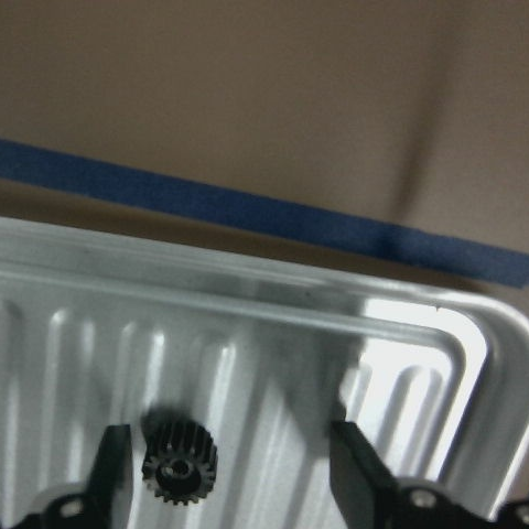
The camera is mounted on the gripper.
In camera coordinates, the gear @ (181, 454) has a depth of 14.7 centimetres.
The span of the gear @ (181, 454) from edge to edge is 2.1 centimetres.
